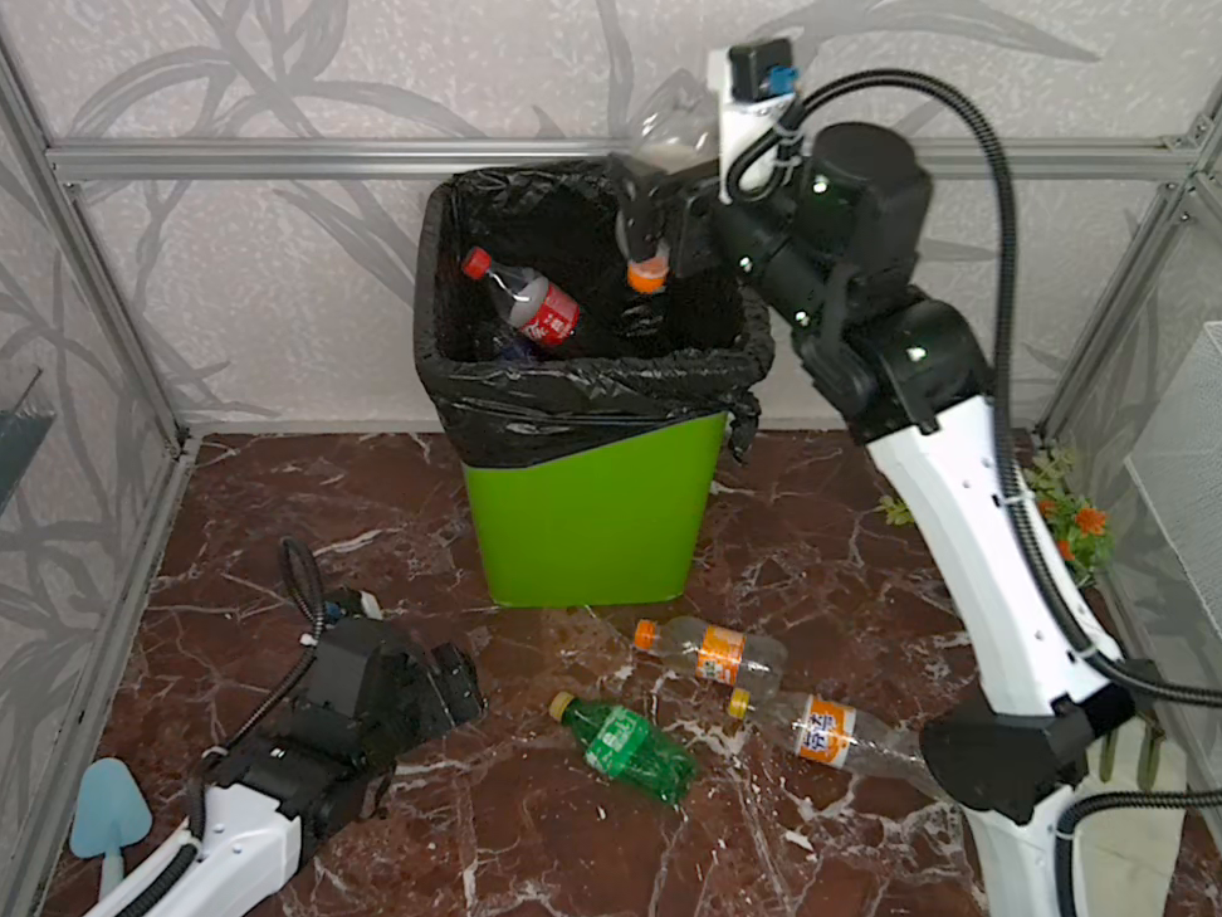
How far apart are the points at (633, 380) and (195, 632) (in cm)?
62.2
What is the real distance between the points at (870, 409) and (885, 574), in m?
0.598
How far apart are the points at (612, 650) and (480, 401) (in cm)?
37.4
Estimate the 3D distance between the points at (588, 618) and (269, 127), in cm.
62.5
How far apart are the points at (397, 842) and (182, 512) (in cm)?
52.5
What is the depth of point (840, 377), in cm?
53.1
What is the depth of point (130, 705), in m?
0.990
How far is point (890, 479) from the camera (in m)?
0.561
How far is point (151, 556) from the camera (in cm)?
113.5
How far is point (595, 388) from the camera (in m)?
0.752
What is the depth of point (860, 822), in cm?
90.1
